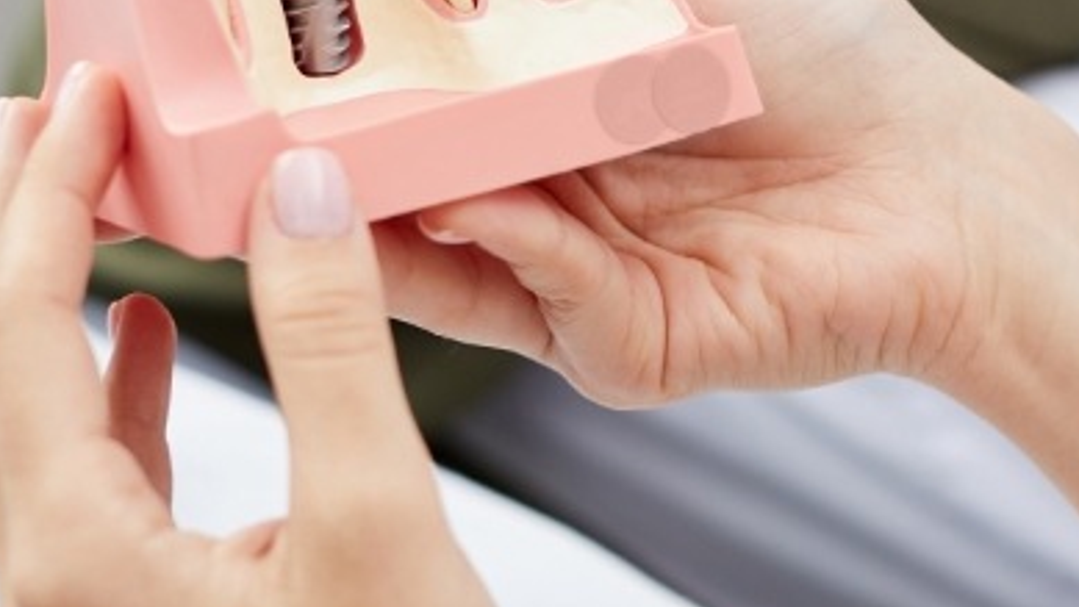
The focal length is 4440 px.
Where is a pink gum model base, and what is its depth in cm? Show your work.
Position in the image: (378, 131)
Edge pixels: (51, 37), (750, 115)
Size in the image = √((750 - 51)² + (115 - 37)²) = 703 px
True size ≈ 10.7 cm
Depth = focal length · true size / size in the image = 4440 · 10.7 / 703 = 67.6 cm
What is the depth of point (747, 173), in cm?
74.9
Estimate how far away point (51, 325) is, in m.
0.625
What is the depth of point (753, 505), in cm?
99.3
